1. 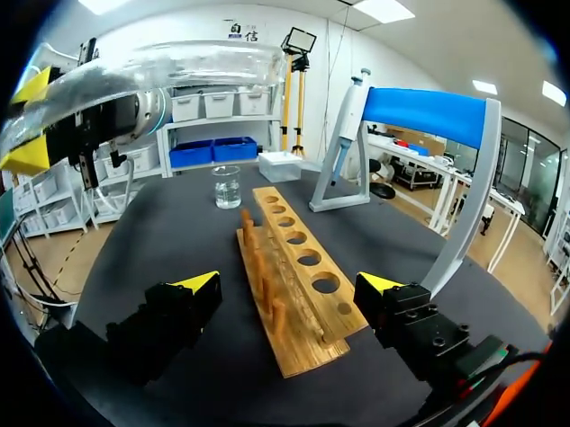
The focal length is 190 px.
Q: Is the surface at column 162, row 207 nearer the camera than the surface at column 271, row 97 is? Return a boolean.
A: True
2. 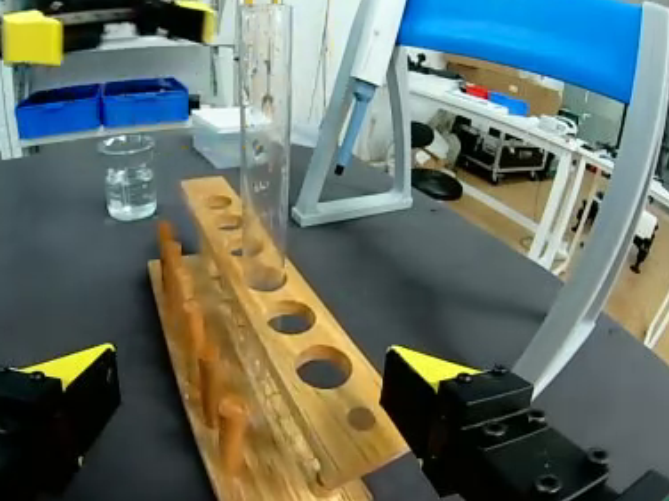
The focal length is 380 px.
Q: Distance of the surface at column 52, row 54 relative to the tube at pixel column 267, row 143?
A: Around 10.5 centimetres.
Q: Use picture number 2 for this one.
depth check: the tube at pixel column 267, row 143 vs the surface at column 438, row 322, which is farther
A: The surface at column 438, row 322.
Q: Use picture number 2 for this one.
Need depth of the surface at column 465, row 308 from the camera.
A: Around 32.3 centimetres.
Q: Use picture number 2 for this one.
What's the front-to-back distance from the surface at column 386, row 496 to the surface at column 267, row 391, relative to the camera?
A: Around 3.4 centimetres.
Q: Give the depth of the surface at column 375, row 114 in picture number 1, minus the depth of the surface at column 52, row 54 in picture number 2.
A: 14.7 centimetres.
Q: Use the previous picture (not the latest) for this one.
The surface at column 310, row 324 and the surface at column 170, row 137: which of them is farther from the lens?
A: The surface at column 170, row 137.
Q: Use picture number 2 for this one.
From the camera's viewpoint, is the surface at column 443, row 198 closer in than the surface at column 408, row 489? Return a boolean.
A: False
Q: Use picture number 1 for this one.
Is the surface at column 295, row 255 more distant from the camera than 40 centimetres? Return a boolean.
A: False
